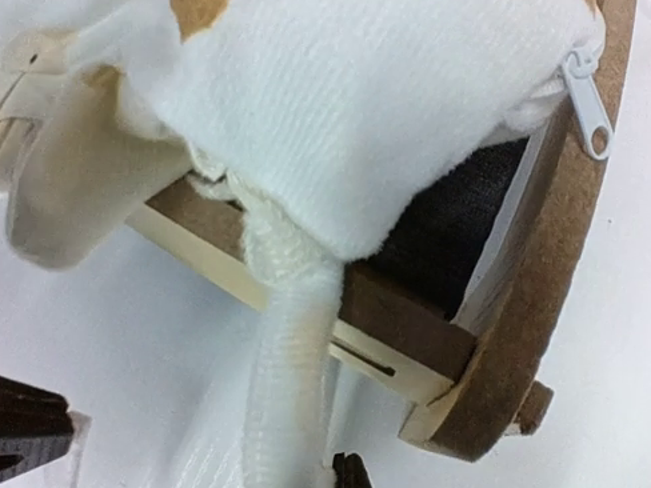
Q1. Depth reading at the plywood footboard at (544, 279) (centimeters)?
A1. about 6.8 centimeters

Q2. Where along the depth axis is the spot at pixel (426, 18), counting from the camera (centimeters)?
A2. about 6.0 centimeters

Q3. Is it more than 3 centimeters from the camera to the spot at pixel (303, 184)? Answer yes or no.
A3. yes

